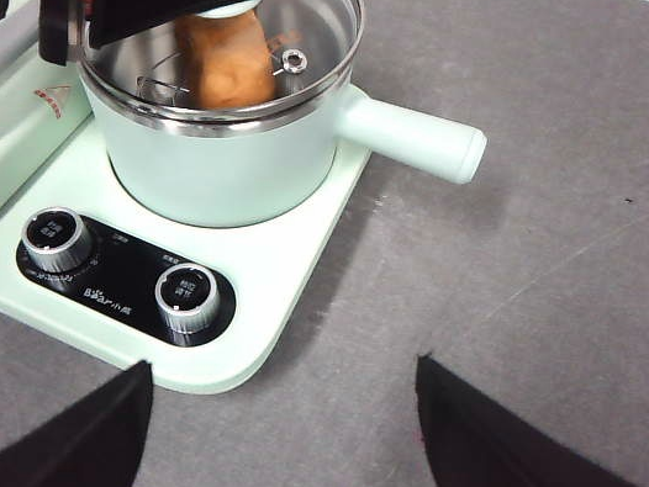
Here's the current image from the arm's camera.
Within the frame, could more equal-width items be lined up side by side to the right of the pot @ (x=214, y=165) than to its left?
yes
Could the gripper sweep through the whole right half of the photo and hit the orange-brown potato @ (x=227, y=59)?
no
